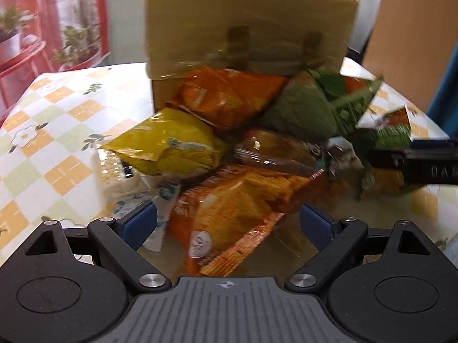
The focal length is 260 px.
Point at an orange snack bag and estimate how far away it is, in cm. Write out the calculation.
Pixel: (225, 98)
Opposite edges: (222, 130), (230, 69)
Apparent size = √((230 - 222)² + (130 - 69)²) = 62 px
Real size ≈ 6.5 cm
Depth = focal length × real size / apparent size = 260 × 6.5 / 62 = 27.3 cm
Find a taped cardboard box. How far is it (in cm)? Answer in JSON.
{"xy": [219, 18], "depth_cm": 24.6}
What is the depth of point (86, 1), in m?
0.914
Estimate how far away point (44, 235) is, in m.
0.074
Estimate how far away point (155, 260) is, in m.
0.192
